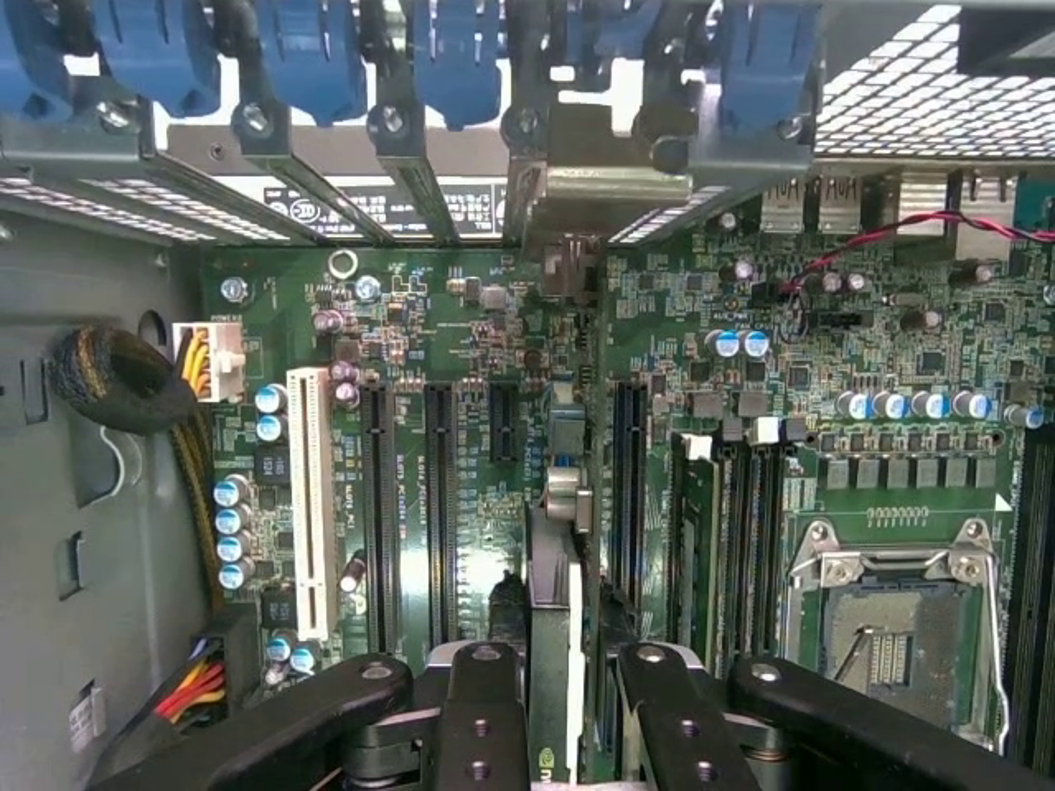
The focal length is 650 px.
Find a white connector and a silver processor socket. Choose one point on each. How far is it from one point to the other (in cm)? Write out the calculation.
White connector: at (305, 496), depth ≈ 20.1 cm
Silver processor socket: at (882, 633), depth ≈ 22.6 cm
Offset across the image ≈ 20.1 cm
Depth offset = 22.6 − 20.1 = 2.5 cm
Total distance = √(offset across the image² + depth offset²) = √(20.1² + 2.5²) = 20.3 cm
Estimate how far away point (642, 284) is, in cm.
21.0
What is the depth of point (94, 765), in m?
0.16
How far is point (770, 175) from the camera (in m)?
0.10
